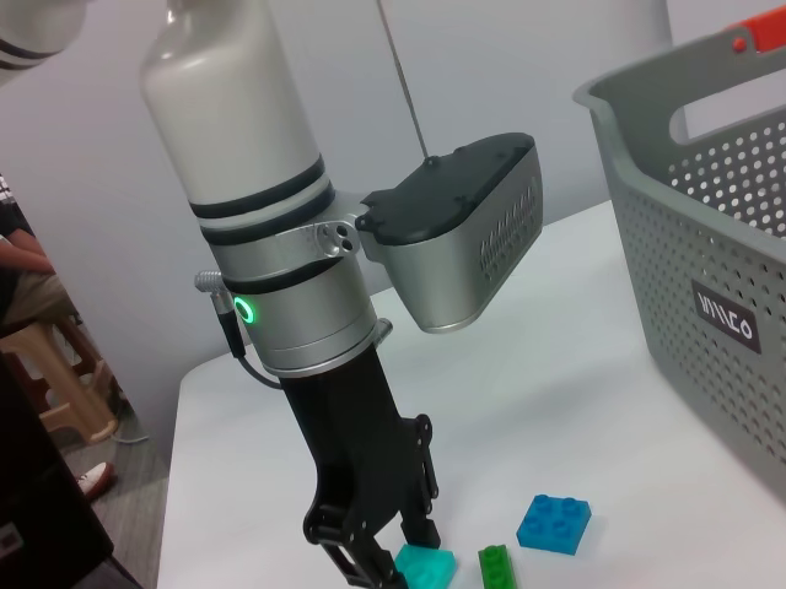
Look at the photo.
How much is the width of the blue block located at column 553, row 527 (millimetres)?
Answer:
Just about 32 mm.
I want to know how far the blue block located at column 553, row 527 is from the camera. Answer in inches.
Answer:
Roughly 15.8 in from the viewpoint.
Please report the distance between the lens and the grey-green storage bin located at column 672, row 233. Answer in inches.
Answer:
It's roughly 15.2 in from the lens.
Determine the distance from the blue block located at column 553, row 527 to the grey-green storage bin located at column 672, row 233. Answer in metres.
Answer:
My estimate is 0.167 m.
